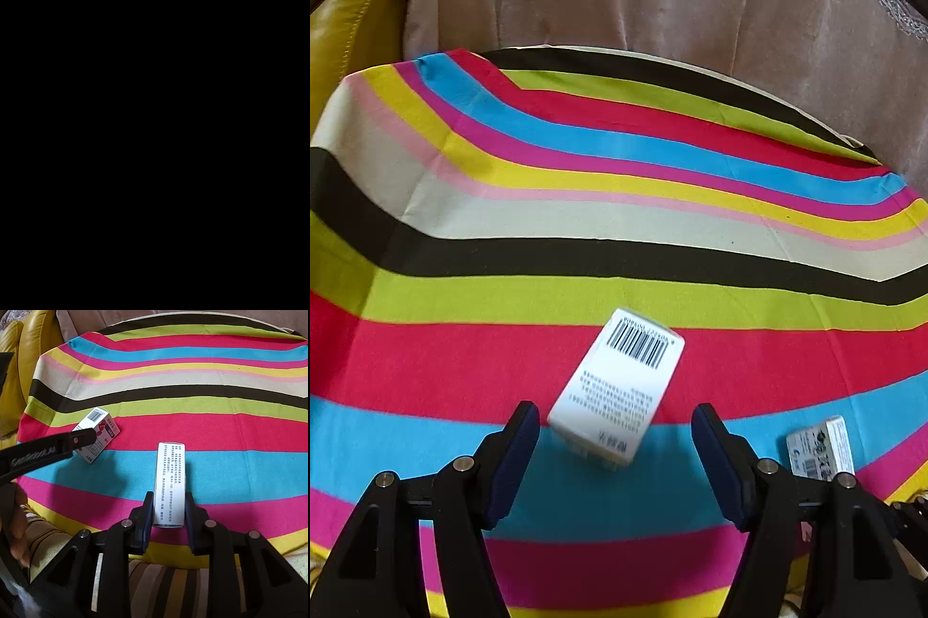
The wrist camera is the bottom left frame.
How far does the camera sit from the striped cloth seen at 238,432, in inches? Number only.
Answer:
6.5
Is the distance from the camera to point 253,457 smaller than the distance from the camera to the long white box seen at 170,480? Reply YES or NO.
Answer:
NO
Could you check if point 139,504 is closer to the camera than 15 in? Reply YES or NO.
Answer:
YES
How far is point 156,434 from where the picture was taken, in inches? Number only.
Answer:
7.7
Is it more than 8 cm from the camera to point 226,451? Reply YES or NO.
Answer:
YES
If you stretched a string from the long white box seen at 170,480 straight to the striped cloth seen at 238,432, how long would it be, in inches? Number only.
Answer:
4.8
